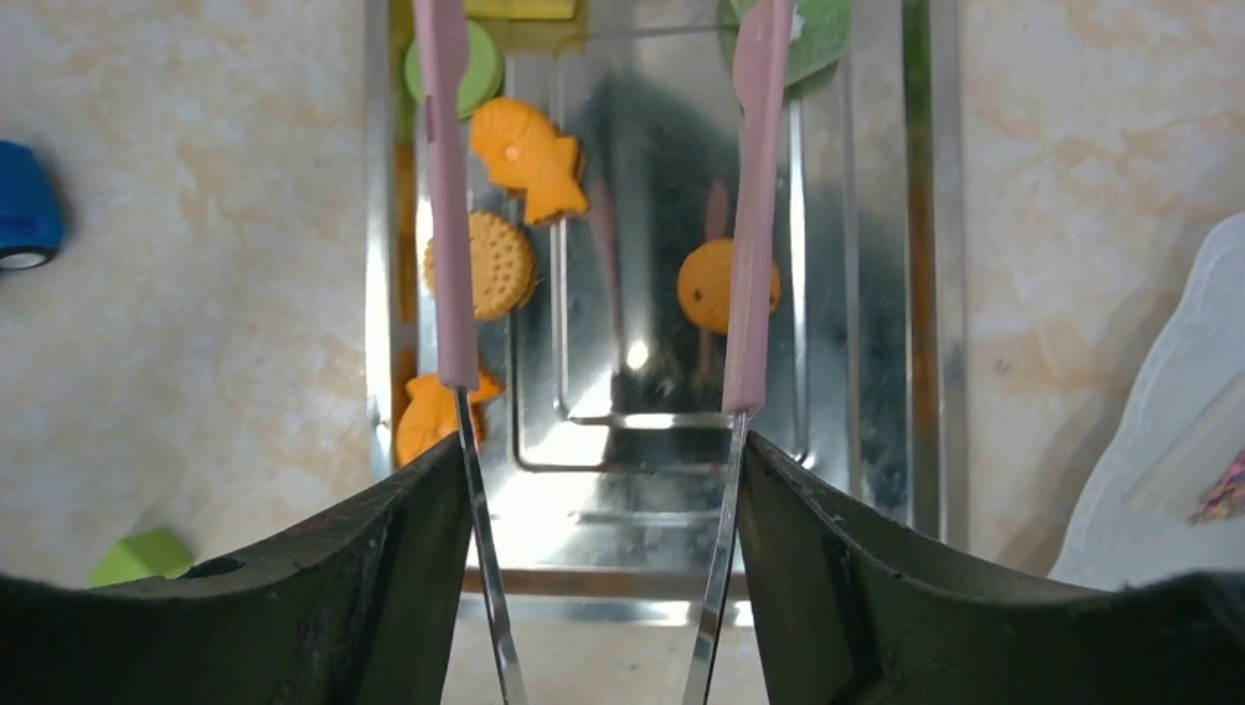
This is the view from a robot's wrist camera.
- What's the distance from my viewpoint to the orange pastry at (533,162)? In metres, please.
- Its depth is about 0.277 metres.
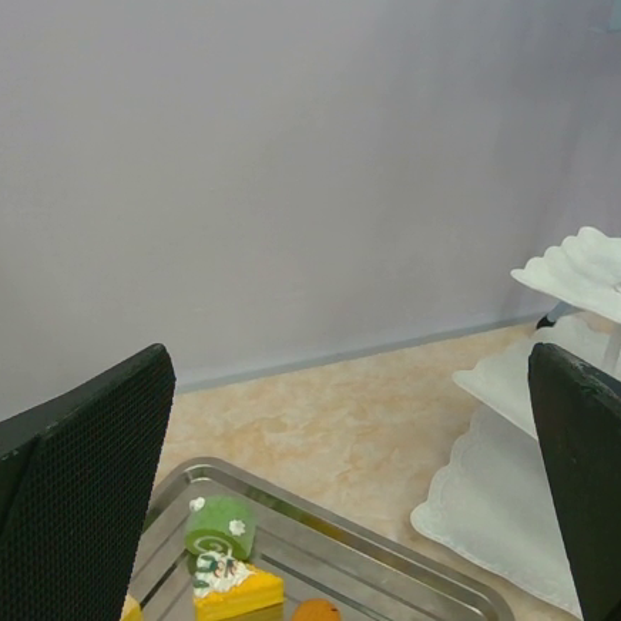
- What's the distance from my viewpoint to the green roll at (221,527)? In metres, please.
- Its depth is about 0.523 metres.
